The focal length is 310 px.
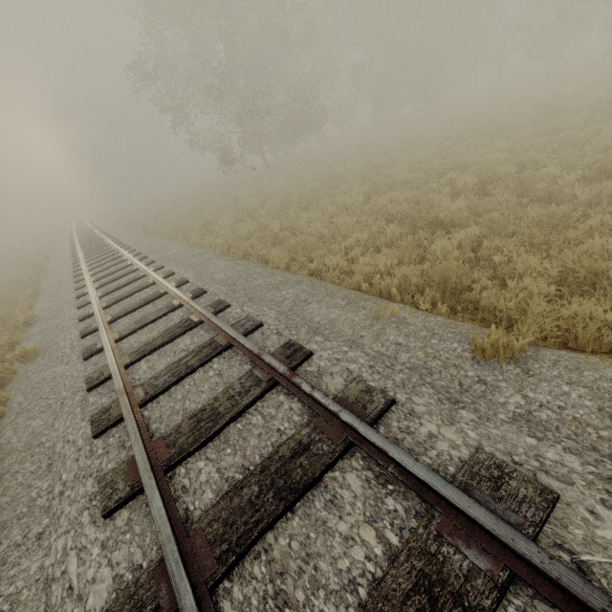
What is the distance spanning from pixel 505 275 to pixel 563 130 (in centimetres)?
959

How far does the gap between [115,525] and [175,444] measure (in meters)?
0.75

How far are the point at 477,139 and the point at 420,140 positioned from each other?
15.3 feet

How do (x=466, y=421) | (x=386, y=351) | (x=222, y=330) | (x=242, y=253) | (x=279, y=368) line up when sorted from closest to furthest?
(x=466, y=421) → (x=279, y=368) → (x=386, y=351) → (x=222, y=330) → (x=242, y=253)

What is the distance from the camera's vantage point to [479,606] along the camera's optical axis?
5.16ft

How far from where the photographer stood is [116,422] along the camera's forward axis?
3725mm

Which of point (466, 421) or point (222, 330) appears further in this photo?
point (222, 330)

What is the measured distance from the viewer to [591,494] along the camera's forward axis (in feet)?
6.10

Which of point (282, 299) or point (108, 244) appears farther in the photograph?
point (108, 244)

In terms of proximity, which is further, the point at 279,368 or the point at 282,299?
the point at 282,299

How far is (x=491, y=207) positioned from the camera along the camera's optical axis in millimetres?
6445

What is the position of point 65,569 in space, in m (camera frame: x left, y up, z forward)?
(1.95, -2.14, 2.49)

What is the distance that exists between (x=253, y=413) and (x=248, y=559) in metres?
1.29

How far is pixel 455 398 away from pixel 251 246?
873cm

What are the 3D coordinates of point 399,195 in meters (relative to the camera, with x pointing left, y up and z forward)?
(-2.83, 3.35, 9.29)

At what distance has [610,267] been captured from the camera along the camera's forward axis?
3598 mm

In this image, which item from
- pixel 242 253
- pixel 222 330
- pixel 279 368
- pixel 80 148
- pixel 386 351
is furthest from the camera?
pixel 80 148

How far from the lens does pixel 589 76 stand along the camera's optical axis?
60.3 feet

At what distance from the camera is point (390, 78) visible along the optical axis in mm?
27453

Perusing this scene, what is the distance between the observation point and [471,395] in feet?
9.22

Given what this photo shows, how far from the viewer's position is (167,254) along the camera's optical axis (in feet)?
37.1

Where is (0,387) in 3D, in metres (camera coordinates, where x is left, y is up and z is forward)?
(6.42, -1.72, 6.43)
